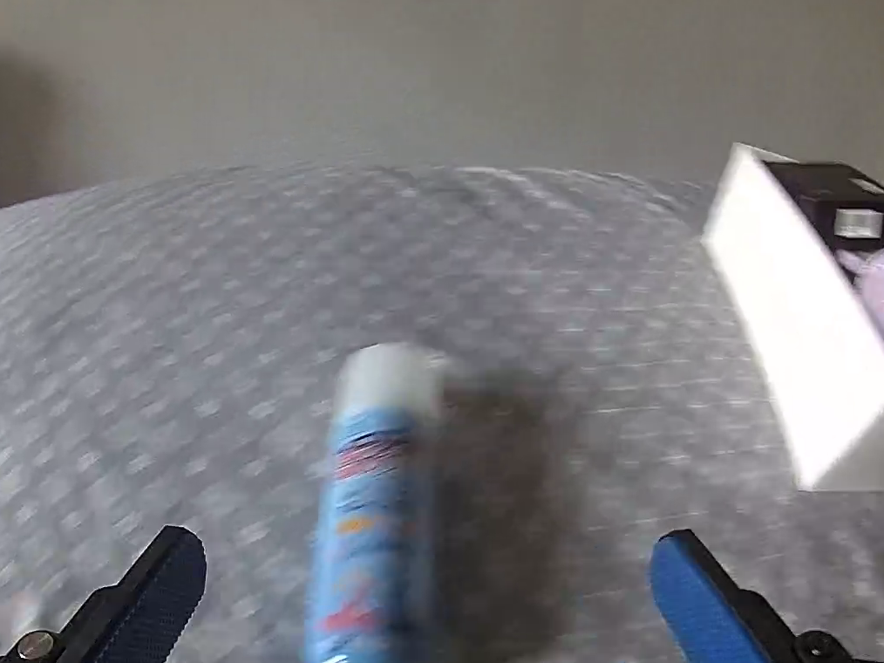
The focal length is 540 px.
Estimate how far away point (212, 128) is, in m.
0.985
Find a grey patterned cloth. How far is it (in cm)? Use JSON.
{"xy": [83, 372], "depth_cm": 34.4}
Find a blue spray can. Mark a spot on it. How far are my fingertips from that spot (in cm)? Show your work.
Where the fingertips would meet: at (421, 512), depth ≈ 13.1 cm
Blue spray can: at (369, 628), depth ≈ 20.0 cm
Forward = object depth - fingertip depth = 20.0 - 13.1 = 6.9 cm
Right of the fingertips ≈ -2.1 cm
Down from the fingertips ≈ 6.9 cm
Distance = √(forward² + right² + down²) = √(6.9² + (-2.1)² + 6.9²) = 10.0 cm
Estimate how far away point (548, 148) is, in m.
1.057
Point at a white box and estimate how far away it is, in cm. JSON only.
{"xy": [858, 427], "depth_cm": 26.1}
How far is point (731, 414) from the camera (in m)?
0.349
